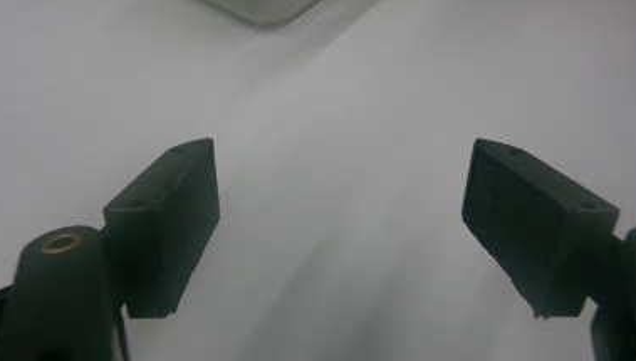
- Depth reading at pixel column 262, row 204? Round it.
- 0.15 m
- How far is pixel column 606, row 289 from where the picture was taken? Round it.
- 0.07 m
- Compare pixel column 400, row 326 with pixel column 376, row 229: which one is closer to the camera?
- pixel column 400, row 326
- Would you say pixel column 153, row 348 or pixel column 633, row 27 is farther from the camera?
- pixel column 633, row 27
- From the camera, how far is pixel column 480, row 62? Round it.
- 0.20 m
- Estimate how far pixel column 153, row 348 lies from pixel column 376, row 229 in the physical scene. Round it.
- 0.09 m
